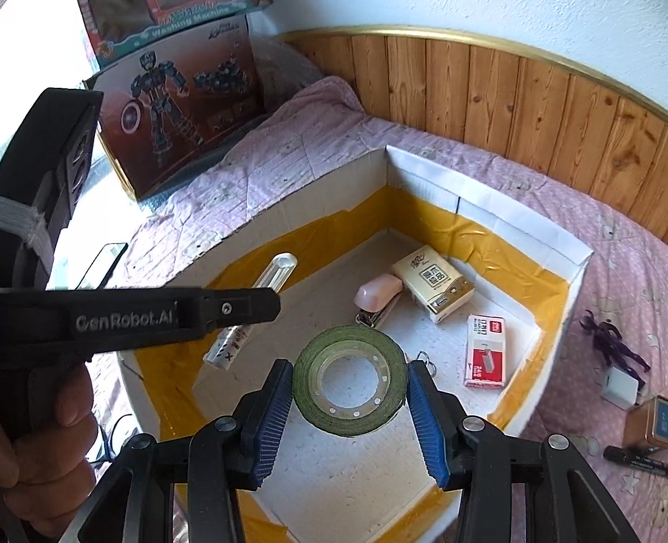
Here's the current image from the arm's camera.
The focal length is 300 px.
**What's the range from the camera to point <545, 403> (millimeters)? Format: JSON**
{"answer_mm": 206}

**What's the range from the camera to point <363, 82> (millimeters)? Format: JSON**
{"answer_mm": 590}

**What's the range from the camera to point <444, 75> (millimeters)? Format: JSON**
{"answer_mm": 456}

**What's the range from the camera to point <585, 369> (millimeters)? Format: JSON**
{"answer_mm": 214}

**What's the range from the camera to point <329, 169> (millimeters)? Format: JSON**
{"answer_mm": 502}

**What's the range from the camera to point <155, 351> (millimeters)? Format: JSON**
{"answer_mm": 216}

